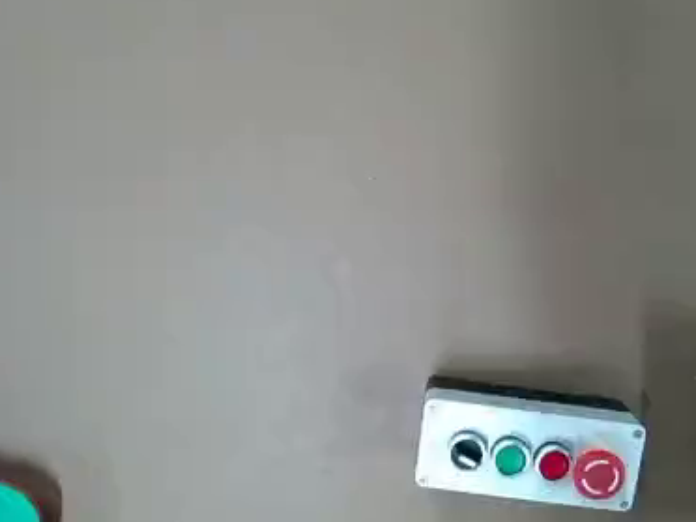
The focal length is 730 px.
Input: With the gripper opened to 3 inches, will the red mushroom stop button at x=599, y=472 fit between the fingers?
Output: yes
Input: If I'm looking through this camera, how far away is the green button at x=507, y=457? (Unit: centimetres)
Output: 54.6 centimetres
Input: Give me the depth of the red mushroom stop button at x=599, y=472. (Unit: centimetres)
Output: 53.9 centimetres
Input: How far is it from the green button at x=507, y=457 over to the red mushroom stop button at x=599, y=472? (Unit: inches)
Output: 2.7 inches
